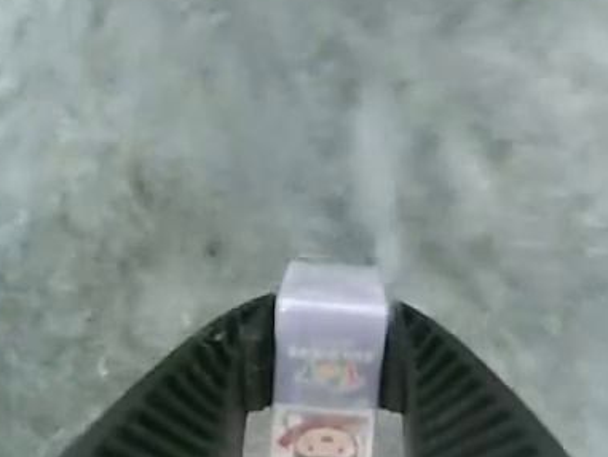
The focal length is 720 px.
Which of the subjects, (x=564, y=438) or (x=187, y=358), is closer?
(x=187, y=358)

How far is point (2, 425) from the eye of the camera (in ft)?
0.57

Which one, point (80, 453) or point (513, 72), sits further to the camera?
point (513, 72)

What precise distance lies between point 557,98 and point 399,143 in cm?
3.5

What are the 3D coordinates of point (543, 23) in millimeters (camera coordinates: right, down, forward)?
(49, -42, 143)

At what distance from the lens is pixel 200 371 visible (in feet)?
0.37

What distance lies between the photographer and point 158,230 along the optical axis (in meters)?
0.16

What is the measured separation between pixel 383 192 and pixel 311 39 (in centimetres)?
3.6

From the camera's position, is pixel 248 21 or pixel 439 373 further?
pixel 248 21

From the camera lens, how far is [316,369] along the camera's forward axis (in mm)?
121

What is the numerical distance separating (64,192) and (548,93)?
105mm

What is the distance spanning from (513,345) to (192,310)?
0.07 metres

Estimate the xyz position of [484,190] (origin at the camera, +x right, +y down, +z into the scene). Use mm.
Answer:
(39, -8, 153)

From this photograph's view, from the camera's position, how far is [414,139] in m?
0.15

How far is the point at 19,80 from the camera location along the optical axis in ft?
0.51

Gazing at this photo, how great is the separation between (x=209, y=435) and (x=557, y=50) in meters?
0.10

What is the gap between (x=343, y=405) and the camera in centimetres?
12.3

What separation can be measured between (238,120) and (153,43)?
23 mm

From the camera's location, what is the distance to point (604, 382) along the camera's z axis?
0.16m

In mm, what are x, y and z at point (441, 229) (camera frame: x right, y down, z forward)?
(30, 0, 155)

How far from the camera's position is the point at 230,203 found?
158 mm
